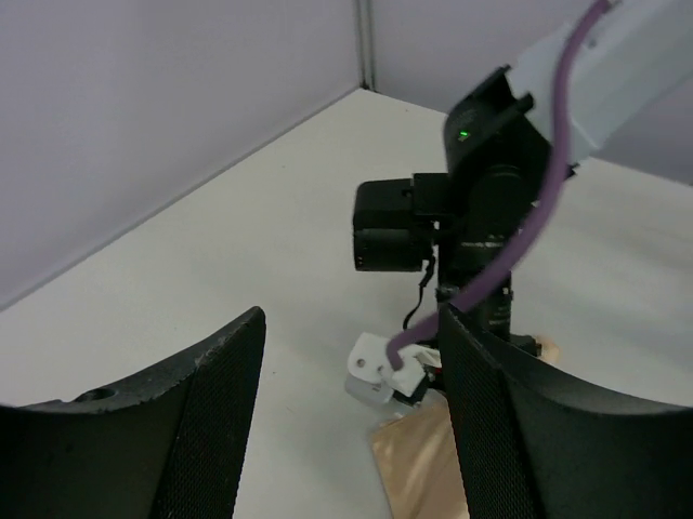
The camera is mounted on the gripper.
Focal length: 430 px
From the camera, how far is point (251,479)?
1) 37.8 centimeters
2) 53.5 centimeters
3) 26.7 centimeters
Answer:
1
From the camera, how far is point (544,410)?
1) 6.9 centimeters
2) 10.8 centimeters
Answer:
1
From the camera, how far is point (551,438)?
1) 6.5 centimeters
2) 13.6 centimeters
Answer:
1
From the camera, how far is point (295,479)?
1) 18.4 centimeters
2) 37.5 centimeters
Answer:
2
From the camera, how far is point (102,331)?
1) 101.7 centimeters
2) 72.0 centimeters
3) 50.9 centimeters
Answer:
3
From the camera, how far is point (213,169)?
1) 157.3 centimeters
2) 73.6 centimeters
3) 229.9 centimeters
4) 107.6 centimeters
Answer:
2
